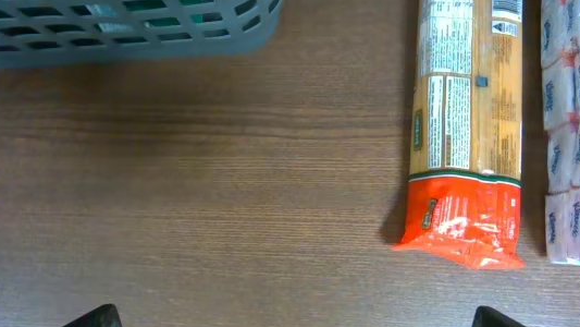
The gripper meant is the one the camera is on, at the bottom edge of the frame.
(1) fingertips to the orange pack at (464, 206), forward component along the tool axis only? Answer in a sentence.
Solution: The forward offset of the orange pack at (464, 206) from the gripper's fingertips along the gripper's axis is 160 millimetres.
(2) Is the orange pack at (464, 206) left or right of the gripper, and by how much? Answer in a sentence.
Solution: The side-to-side move that centers the gripper on the orange pack at (464, 206) is 121 millimetres right.
